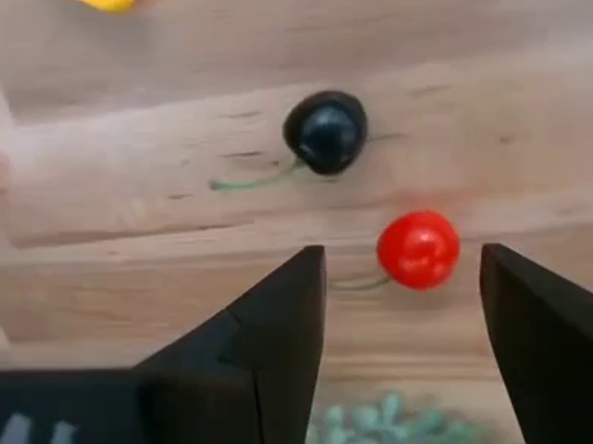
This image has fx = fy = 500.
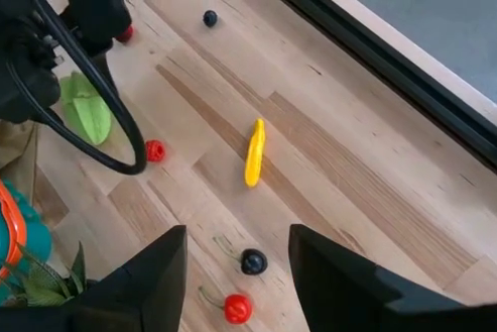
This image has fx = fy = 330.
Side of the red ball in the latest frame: left.
